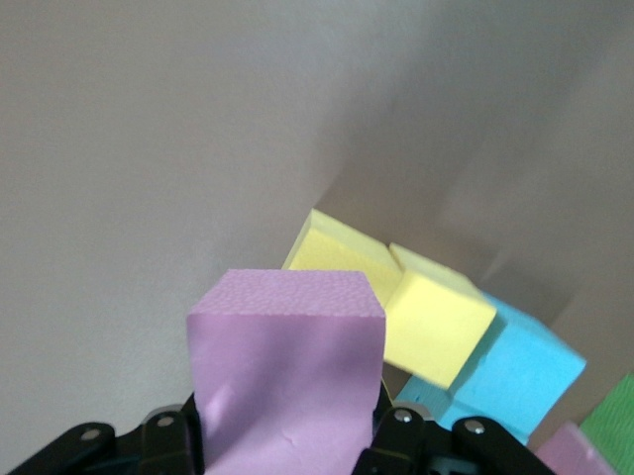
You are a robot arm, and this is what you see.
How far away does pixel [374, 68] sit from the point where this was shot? Roughly 0.25 meters.
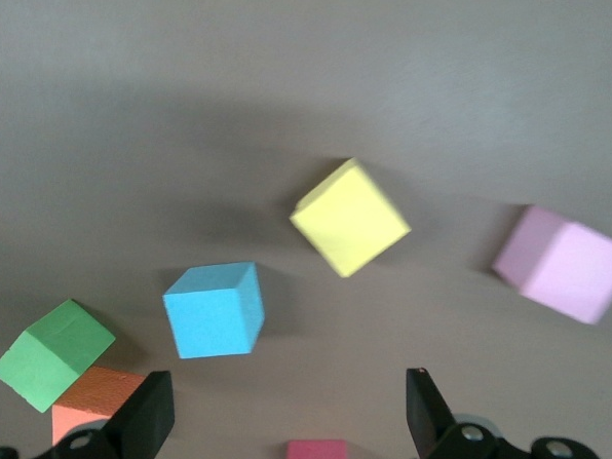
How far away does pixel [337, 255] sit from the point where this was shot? Roughly 0.29 meters.
